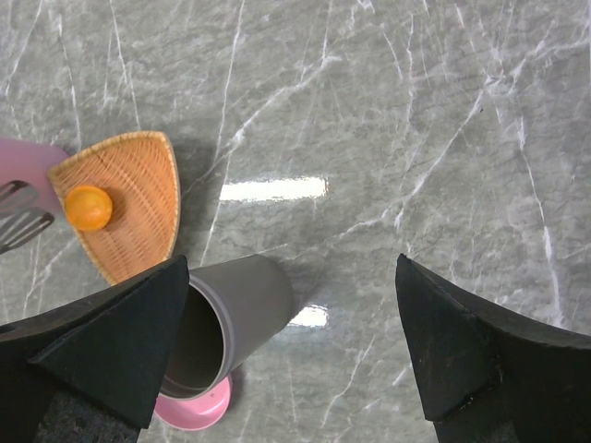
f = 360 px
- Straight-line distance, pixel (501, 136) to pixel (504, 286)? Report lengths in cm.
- I'd say 15.1 cm.
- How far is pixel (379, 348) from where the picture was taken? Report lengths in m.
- Maybe 0.405 m.
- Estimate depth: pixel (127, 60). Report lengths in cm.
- The camera is 50.1 cm from pixel (127, 60).
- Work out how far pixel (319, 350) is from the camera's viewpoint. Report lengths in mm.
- Its depth is about 427 mm.
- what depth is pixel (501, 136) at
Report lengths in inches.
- That's 14.2 in.
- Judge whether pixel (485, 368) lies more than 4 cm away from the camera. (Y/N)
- Y
